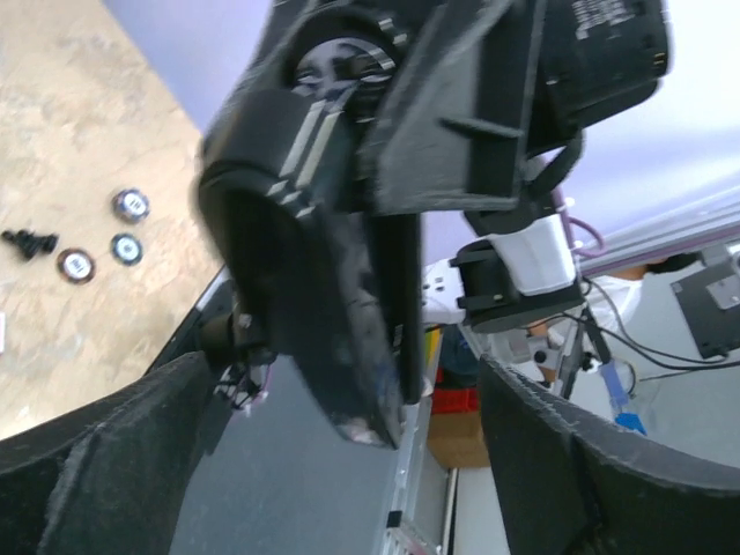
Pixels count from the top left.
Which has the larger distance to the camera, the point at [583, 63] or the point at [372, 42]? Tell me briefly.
The point at [583, 63], by depth.
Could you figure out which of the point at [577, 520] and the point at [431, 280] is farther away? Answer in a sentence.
The point at [431, 280] is deeper.
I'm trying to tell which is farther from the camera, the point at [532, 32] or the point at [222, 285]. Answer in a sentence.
The point at [222, 285] is deeper.
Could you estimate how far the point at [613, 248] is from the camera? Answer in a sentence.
The camera is 75.1 cm from the point at [613, 248].
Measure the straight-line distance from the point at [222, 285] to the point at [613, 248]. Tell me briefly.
About 58.0 cm apart.
